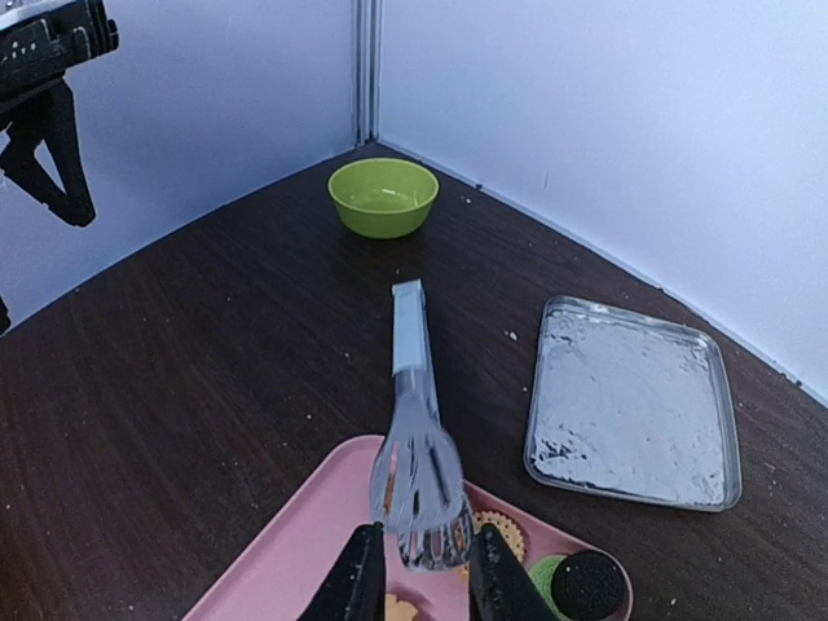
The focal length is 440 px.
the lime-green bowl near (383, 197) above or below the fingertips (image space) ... above
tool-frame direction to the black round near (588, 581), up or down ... down
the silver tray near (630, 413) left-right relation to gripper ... right
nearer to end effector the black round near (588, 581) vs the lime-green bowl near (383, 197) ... black round
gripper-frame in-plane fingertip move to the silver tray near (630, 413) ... 16.8 cm to the right, 12.0 cm down
